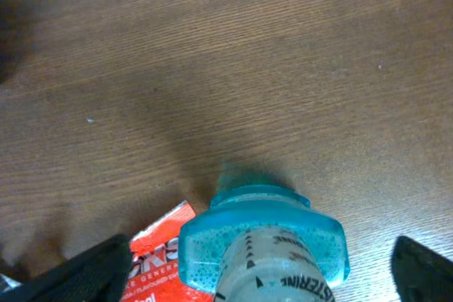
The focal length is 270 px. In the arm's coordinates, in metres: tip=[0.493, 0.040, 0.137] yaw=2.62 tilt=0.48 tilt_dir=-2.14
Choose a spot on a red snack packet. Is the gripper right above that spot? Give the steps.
Red snack packet: pixel (155, 285)
Spot straight below the gripper: (258, 225)
Error right in the picture ≈ -0.075 m
Error up in the picture ≈ -0.059 m
Picture right, in the arm's axes = (cos(yaw), sin(yaw)) = (cos(2.62), sin(2.62)) = (-0.867, 0.498)
Picture up, in the arm's axes = (-sin(yaw), cos(yaw)) = (-0.498, -0.867)
Move = error right * picture right + error up * picture up = -0.075 * (-0.867, 0.498) + (-0.059) * (-0.498, -0.867) = (0.094, 0.014) m
New position = tip + move = (0.493, 0.040) + (0.094, 0.014) = (0.587, 0.054) m
Length of the move = sqrt(0.094^2 + 0.014^2) = 0.095 m
Lined up (within 0.02 m)? 0.095 >= 0.02, so no
